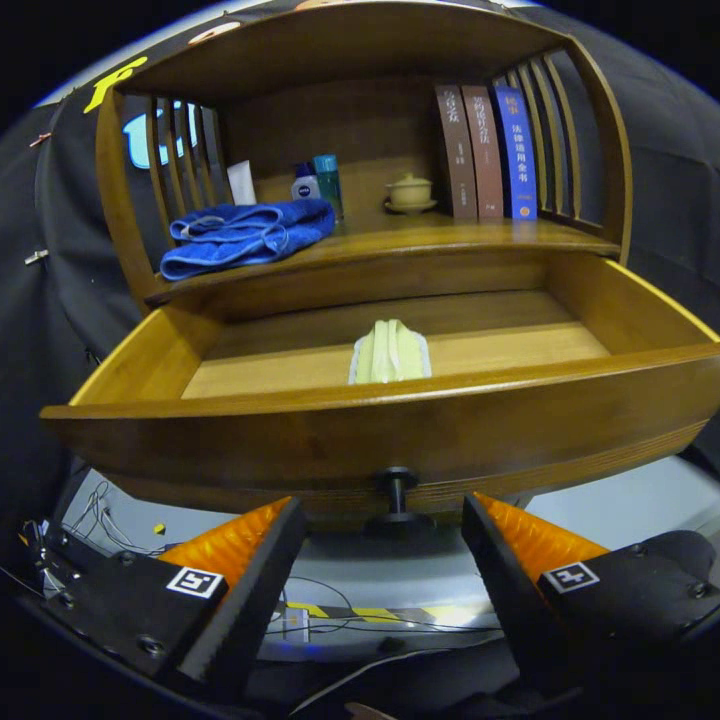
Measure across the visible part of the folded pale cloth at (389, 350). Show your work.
Physical span ≈ 7.0 cm
Edge pixels: (353, 353), (428, 348)
Span in the image = √((428 - 353)² + (353 - 348)²) = 75 px
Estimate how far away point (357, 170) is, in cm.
49.2
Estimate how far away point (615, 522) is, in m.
0.603
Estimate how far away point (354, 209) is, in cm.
54.8
